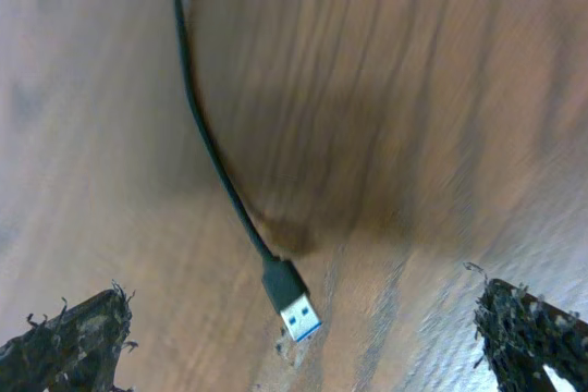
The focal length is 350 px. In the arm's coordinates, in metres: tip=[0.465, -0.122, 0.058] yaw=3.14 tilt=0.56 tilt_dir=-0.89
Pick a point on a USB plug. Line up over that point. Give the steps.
USB plug: pixel (286, 289)
Spot straight below the gripper: (349, 272)
Error right in the image ≈ -0.023 m
Error up in the image ≈ -0.005 m
Image right, in the arm's axes = (cos(yaw), sin(yaw)) = (cos(3.14), sin(3.14)) = (-1.000, 0.002)
Image up, in the arm's axes = (-sin(yaw), cos(yaw)) = (-0.002, -1.000)
Move = error right · image right + error up · image up = -0.023 · (-1.000, 0.002) + (-0.005) · (-0.002, -1.000) = (0.023, 0.005) m
New position = tip + move = (0.465, -0.122) + (0.023, 0.005) = (0.488, -0.117) m
Length of the move = √(0.023² + 0.005²) = 0.024 m
Lined up before moving (within 0.02 m)? 0.024 ≥ 0.02, so no
